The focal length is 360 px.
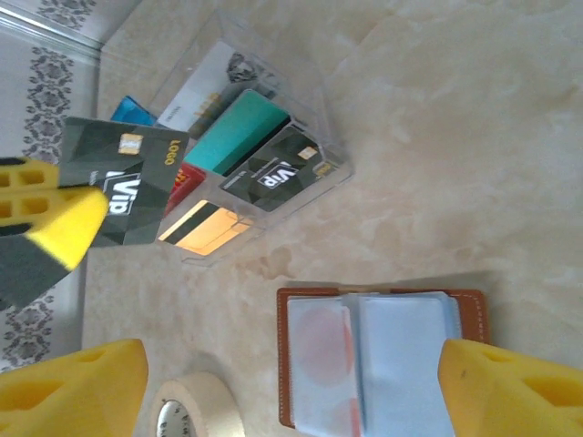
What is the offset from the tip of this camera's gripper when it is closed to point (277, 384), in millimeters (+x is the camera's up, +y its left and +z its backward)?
(-98, 12, -201)

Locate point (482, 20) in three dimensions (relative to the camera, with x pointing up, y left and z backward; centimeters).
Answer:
(11.6, -11.0, -20.4)

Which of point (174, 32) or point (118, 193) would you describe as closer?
point (118, 193)

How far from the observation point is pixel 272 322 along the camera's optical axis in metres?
0.303

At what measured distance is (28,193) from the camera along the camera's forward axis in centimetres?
15.9

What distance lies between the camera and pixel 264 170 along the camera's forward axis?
270mm

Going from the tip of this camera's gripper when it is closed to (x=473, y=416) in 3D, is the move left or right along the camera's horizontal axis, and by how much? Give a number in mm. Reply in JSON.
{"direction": "right", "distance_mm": 39}

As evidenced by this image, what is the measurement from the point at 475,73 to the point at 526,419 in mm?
198

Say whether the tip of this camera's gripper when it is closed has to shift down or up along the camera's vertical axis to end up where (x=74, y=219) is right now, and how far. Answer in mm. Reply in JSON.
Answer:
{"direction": "up", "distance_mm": 36}

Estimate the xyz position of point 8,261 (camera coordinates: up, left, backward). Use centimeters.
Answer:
(-1.7, 12.0, -15.0)

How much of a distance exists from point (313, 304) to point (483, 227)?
12.3 centimetres

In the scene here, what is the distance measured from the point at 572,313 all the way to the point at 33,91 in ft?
2.822

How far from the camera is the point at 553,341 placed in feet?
0.555

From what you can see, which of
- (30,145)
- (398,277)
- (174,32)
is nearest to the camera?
(398,277)

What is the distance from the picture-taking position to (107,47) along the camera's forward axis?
0.688 meters

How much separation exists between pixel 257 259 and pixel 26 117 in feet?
2.050

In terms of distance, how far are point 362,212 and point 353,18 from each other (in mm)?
149

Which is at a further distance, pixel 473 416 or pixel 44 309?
pixel 44 309

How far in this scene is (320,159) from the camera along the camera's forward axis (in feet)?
0.847

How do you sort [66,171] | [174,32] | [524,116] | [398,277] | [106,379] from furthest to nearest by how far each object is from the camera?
[174,32] > [398,277] > [524,116] > [66,171] > [106,379]

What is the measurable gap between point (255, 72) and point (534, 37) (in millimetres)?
159

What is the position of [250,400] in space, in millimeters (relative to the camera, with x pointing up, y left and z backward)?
(-157, 36, -314)

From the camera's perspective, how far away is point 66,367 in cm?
7.4

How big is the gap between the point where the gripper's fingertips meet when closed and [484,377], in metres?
0.044

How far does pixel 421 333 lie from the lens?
202mm

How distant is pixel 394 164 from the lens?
0.236 meters

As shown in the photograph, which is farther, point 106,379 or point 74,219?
point 74,219
